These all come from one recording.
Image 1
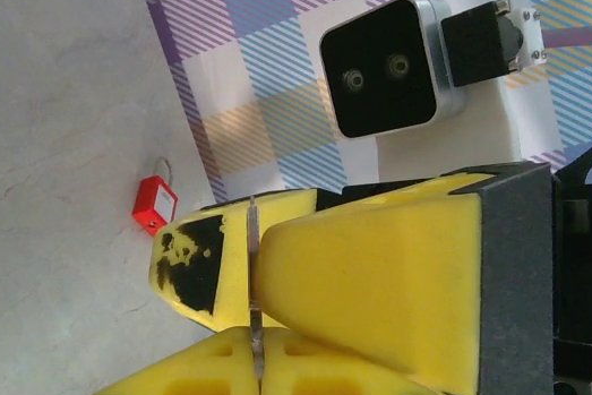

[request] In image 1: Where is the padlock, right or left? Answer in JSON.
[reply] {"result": "left"}
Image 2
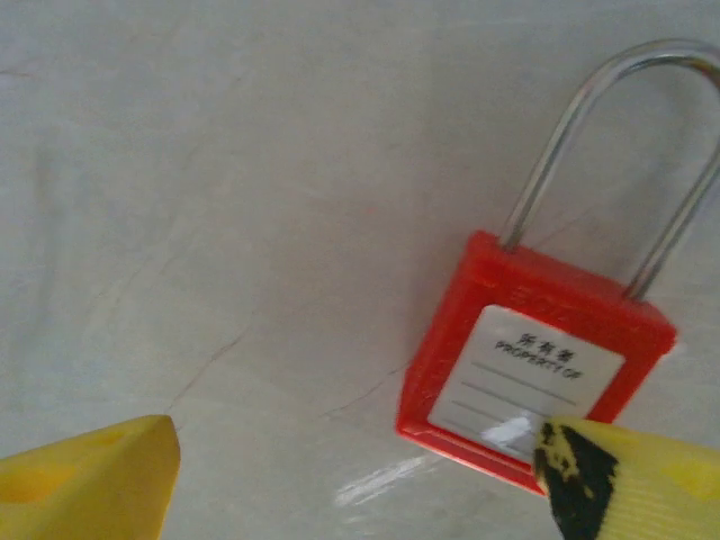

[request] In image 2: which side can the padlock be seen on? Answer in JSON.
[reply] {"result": "right"}
